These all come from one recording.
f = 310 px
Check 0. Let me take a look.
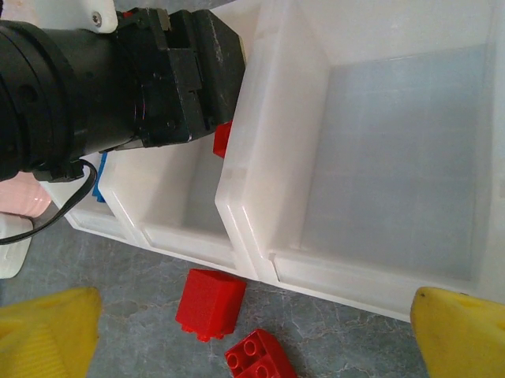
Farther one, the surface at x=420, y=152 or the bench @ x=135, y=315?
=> That would be the bench @ x=135, y=315.
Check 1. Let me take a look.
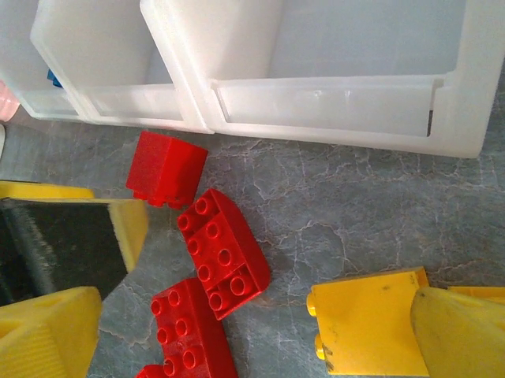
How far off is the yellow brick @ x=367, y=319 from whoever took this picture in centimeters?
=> Roughly 10.7 centimeters from the viewpoint.
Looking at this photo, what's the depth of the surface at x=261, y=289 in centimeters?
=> 14.7 centimeters.
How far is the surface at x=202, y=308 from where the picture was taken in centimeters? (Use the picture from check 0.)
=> About 21.1 centimeters.
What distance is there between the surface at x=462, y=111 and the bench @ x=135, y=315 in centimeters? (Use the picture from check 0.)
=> ~30.9 centimeters
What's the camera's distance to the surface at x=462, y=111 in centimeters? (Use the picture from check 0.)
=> That's 18.6 centimeters.
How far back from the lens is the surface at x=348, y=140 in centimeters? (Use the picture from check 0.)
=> Estimated at 22.1 centimeters.
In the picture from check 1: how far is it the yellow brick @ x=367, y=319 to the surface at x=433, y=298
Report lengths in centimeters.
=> They're about 3.1 centimeters apart.
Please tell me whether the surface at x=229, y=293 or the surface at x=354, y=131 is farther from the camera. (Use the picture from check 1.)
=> That's the surface at x=229, y=293.
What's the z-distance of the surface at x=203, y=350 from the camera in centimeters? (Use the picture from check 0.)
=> Its depth is about 23.8 centimeters.
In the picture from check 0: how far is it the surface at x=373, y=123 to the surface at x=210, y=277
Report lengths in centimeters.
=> Around 15.6 centimeters, point to point.
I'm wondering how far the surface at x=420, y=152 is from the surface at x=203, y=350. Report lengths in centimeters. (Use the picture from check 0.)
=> I get 21.2 centimeters.
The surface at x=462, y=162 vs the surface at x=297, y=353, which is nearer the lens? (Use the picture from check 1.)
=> It looks like the surface at x=462, y=162 is nearer.
